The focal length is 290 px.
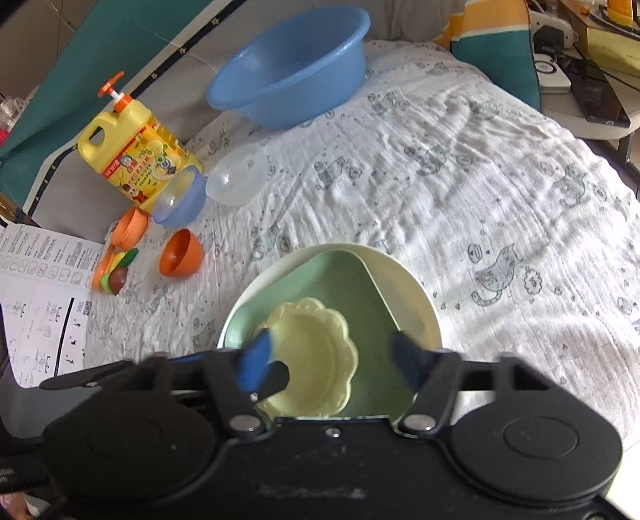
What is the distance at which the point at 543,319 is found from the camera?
0.506 ft

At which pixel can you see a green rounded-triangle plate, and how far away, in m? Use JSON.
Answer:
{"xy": [352, 288], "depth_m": 0.220}

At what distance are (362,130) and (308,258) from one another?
18.4cm

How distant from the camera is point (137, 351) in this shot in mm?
341

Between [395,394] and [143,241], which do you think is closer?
[395,394]

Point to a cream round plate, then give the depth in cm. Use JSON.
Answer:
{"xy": [408, 288], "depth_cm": 19.0}

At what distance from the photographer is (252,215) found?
1.146 ft

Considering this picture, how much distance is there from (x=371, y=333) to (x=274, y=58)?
0.519 m

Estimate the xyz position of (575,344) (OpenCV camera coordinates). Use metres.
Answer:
(0.154, 0.051, 0.135)

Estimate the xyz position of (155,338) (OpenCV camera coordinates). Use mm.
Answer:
(-228, 97, 329)

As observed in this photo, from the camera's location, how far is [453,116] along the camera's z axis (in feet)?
0.910

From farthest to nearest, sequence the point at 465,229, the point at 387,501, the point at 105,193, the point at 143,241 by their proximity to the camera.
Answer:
the point at 105,193 > the point at 143,241 > the point at 465,229 > the point at 387,501

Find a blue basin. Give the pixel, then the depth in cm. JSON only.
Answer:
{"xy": [292, 64], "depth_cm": 47.1}

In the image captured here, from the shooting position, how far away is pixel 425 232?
0.741ft

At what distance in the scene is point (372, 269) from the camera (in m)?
0.210

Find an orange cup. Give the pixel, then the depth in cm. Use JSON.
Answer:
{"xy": [130, 226], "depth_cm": 47.3}

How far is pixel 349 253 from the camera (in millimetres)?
226

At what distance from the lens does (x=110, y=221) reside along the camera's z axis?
64.9 centimetres

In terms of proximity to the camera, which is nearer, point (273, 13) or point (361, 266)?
point (361, 266)

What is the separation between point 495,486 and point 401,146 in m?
0.303

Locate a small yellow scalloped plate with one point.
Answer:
[316, 356]

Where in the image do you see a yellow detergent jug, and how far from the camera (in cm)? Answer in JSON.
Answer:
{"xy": [136, 156], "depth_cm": 39.7}

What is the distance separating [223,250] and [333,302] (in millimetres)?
183
